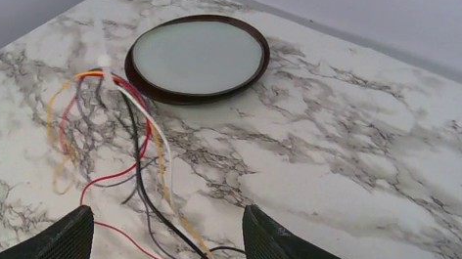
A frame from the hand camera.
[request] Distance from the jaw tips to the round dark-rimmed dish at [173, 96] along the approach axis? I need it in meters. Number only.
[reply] 0.308
